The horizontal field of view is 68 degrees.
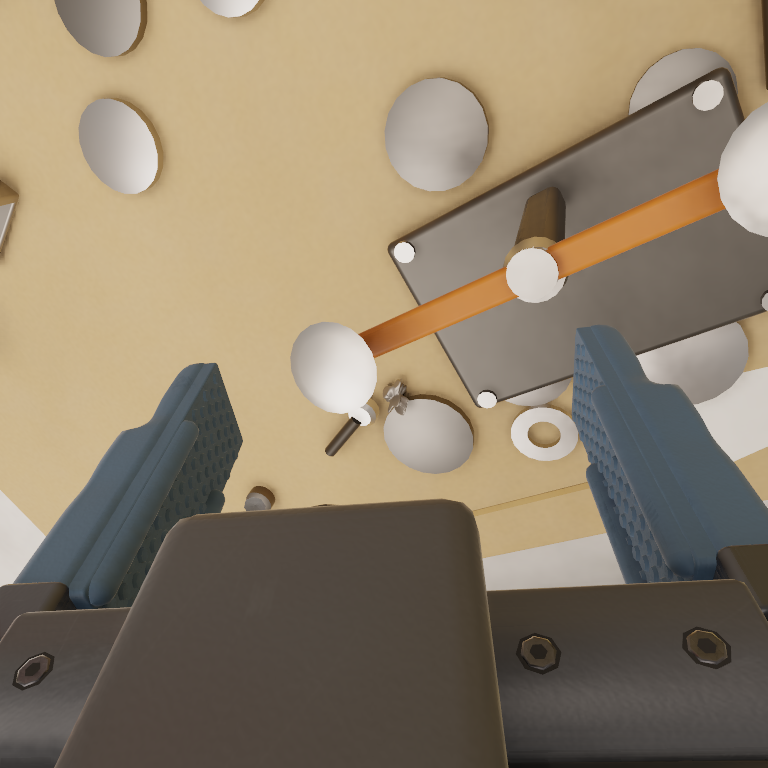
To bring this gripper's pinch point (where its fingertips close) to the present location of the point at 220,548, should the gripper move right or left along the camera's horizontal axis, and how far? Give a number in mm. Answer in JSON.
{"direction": "left", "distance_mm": 19}

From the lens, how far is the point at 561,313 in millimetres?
424

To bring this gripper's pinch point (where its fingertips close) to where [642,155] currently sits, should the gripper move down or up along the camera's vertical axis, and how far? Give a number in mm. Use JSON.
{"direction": "up", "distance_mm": 144}

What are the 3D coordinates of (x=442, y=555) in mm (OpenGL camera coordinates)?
(5, -15, -49)

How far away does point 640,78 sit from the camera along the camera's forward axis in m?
0.348

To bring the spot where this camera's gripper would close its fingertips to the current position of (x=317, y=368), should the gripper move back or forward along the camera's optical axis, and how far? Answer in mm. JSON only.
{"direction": "forward", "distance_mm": 126}

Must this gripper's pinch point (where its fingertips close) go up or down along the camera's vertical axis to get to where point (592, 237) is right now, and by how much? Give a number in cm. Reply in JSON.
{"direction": "up", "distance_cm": 6.6}

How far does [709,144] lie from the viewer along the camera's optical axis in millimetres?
346

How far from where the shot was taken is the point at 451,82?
37.1 centimetres

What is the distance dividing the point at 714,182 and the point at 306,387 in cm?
20.1

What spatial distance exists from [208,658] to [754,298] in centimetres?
43.5

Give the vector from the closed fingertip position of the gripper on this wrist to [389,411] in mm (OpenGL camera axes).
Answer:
(1, -23, -351)

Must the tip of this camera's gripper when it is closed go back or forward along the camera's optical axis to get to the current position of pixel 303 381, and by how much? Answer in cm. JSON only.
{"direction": "forward", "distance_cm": 13.2}

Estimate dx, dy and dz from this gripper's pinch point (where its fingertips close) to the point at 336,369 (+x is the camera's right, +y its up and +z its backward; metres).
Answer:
(-0.027, 0.008, -0.122)

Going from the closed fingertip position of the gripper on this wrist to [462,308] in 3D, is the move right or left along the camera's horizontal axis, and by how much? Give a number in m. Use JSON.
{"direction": "right", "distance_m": 0.036}

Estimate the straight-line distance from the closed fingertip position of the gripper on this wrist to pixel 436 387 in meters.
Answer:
0.347

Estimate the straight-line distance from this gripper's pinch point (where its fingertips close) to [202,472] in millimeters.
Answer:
55

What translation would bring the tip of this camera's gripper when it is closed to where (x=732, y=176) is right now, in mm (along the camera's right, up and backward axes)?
(117, 73, -38)

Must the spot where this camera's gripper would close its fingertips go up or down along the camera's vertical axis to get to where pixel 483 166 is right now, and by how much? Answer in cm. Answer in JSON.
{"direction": "up", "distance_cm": 15.3}
